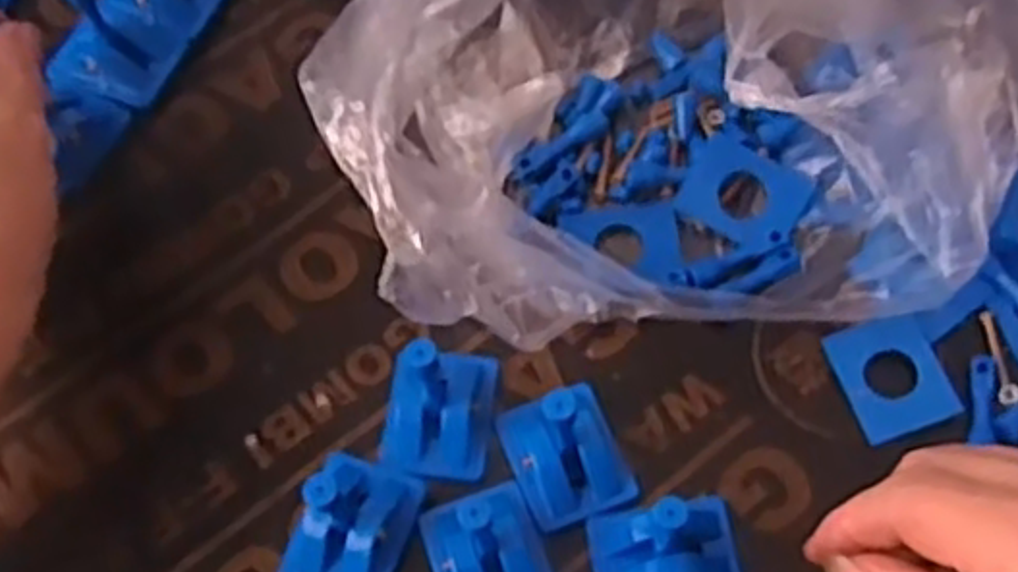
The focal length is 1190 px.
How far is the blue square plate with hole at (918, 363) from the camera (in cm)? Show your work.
Edge pixels: (862, 324), (915, 433)
Real size ≈ 4.0 cm
Apparent size = √((915 - 862)² + (433 - 324)²) = 121 px
Depth = focal length · real size / apparent size = 1190 · 4.0 / 121 = 39.3 cm
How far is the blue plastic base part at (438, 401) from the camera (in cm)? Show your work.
Edge pixels: (449, 352), (427, 480)
Real size ≈ 4.0 cm
Apparent size = √((449 - 427)² + (480 - 352)²) = 130 px
Depth = focal length · real size / apparent size = 1190 · 4.0 / 130 = 36.6 cm
